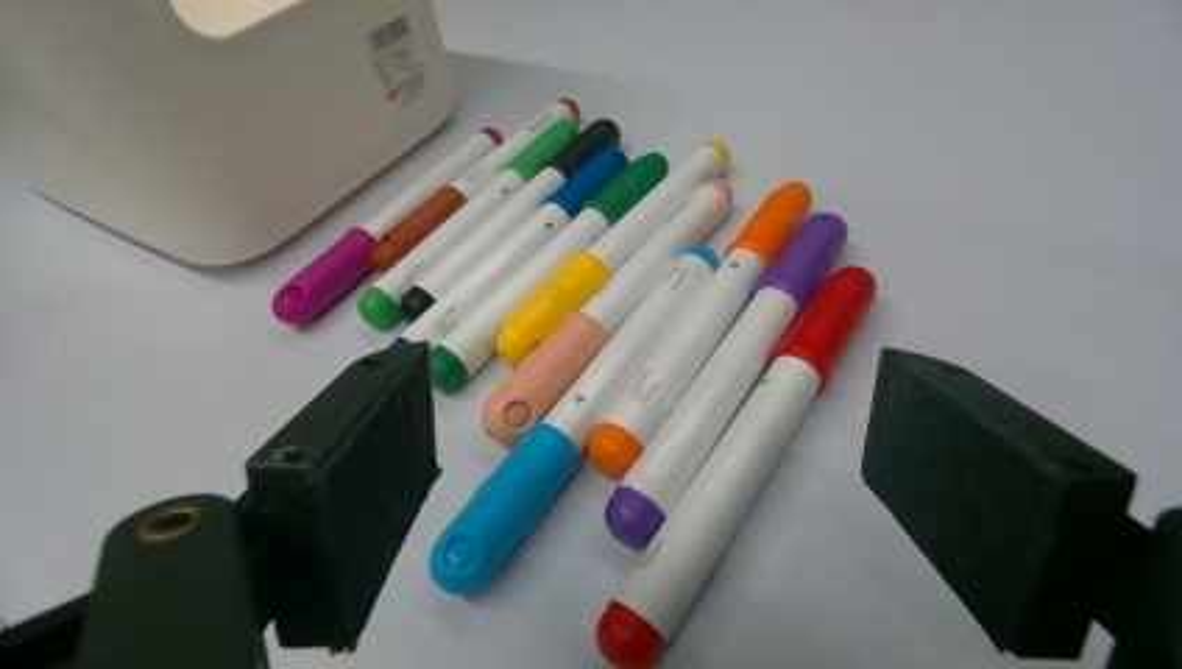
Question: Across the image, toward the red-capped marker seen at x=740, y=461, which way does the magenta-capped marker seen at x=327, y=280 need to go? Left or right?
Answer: right

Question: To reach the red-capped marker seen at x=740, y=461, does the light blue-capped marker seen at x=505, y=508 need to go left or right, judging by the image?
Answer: right

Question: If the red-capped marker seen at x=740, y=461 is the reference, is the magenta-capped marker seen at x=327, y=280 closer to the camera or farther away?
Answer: farther

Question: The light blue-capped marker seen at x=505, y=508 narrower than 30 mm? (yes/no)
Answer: yes

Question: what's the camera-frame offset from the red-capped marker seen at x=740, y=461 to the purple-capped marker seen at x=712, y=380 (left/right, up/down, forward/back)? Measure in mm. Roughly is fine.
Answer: left by 4 mm, then up by 20 mm, then forward by 19 mm

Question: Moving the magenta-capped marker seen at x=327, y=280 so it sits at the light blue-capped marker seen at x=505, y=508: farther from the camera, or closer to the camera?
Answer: closer

